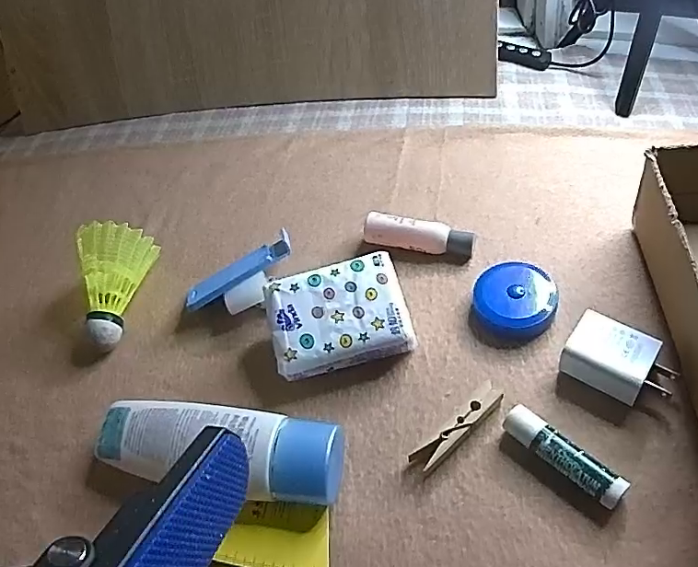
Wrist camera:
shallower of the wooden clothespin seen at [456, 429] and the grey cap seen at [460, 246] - The wooden clothespin
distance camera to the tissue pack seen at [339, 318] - 30.4 centimeters
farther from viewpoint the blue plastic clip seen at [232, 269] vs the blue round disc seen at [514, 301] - The blue plastic clip
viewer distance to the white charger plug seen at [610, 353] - 26.6 centimeters
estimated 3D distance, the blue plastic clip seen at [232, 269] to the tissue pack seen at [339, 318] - 9.5 centimeters
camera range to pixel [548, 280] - 31.6 centimeters
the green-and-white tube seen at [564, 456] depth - 24.6 centimeters
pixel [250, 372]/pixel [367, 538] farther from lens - Pixel [250, 372]
